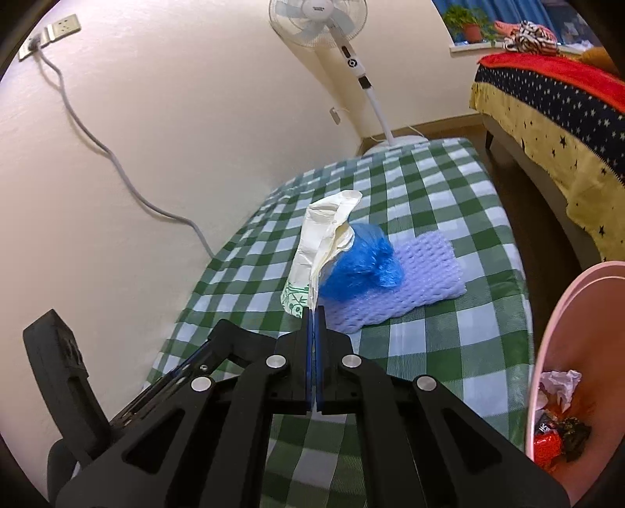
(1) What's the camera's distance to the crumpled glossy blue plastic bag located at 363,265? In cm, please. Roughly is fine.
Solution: 22 centimetres
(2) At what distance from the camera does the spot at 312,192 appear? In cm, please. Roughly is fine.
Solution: 48 centimetres
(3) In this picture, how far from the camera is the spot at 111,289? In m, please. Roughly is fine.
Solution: 0.27 metres
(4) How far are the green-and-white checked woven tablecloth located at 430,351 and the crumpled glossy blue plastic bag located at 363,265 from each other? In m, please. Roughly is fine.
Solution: 0.10 metres
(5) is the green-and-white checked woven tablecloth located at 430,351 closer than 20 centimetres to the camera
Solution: Yes
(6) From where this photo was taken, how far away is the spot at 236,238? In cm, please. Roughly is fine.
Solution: 48 centimetres
